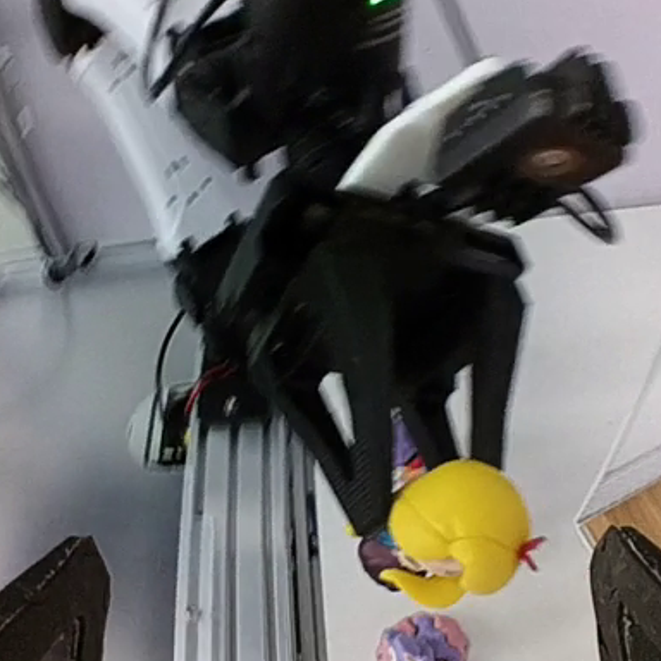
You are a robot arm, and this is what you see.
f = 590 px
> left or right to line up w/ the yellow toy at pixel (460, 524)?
Right for the yellow toy at pixel (460, 524).
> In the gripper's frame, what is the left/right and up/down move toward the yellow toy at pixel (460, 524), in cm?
The gripper should go 2.7 centimeters to the right and 2.1 centimeters down.
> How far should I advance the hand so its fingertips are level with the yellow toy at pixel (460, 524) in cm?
2.9 centimeters or so.
